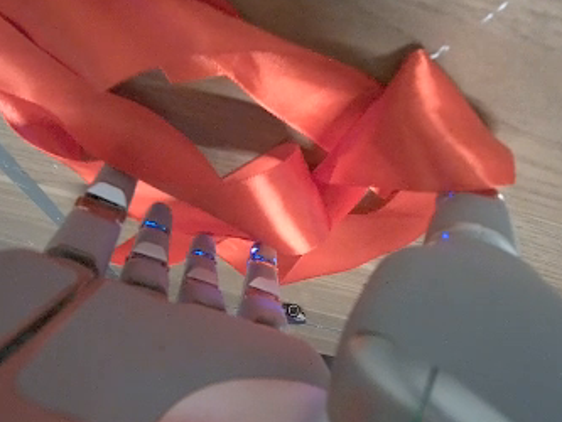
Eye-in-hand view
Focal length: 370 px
i need the depth for pixel (454, 34)
Answer in inches. No need to be exact. -> 4
Depth-wise, which is further back, pixel (309, 289) or pixel (58, 203)? -> pixel (309, 289)
Pixel (12, 107) nearer to the lens than pixel (345, 34)? (Y/N) -> N.
What distance separates pixel (31, 213) from the camera? Answer in inches. No need to be exact. -> 12
Compute the depth of pixel (360, 281) in camera coordinates. Answer in inches. No need to be exact. -> 12
Tell me the distance between pixel (345, 34) and pixel (58, 203). Answer in inches. No need to be exact. -> 10
